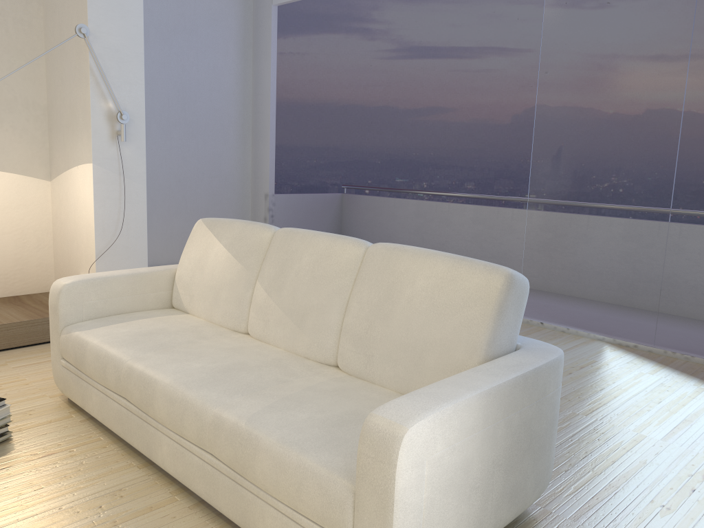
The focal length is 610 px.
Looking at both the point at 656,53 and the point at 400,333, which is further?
the point at 656,53

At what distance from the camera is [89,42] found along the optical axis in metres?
3.55

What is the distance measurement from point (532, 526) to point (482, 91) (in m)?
8.50

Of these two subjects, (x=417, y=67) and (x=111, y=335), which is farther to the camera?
(x=417, y=67)

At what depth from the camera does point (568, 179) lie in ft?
14.2

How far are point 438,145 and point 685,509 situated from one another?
26.6 ft

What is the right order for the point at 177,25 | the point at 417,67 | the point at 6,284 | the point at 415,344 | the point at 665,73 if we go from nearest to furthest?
the point at 415,344 → the point at 665,73 → the point at 6,284 → the point at 177,25 → the point at 417,67

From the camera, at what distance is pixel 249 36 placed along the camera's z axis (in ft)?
21.7

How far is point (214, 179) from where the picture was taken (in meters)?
6.55

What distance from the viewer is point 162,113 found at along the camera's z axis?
6.02 m

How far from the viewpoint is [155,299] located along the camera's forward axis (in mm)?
3119

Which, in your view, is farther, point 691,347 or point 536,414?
point 691,347

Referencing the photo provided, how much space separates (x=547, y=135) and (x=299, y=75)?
618cm

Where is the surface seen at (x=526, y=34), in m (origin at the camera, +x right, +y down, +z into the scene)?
(2.69, -3.54, 9.38)

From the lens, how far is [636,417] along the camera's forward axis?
2.91 meters

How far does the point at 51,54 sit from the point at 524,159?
24.2 ft

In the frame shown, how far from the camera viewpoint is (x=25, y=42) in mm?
4009

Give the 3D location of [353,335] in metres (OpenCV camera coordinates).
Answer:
(0.00, 0.26, 2.25)

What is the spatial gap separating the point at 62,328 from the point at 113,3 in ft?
6.78

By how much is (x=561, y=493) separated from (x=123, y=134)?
10.3 feet

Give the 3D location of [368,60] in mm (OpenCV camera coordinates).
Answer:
(266, -3219, 9629)

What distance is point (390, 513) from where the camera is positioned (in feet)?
4.62

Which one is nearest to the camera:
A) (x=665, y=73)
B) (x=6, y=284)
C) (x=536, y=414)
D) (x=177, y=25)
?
(x=536, y=414)
